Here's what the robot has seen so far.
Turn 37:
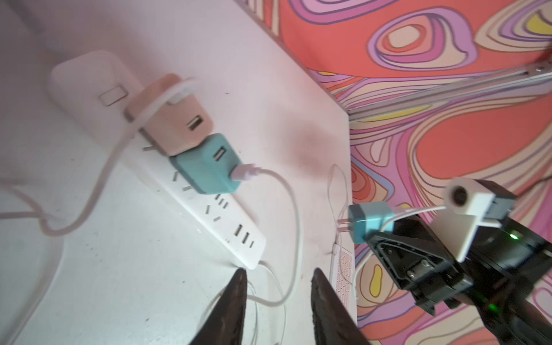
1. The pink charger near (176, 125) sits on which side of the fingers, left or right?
left
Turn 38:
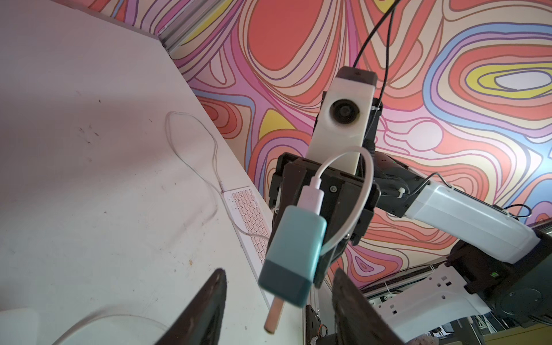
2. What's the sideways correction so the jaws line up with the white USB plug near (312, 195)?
right by 0.025 m
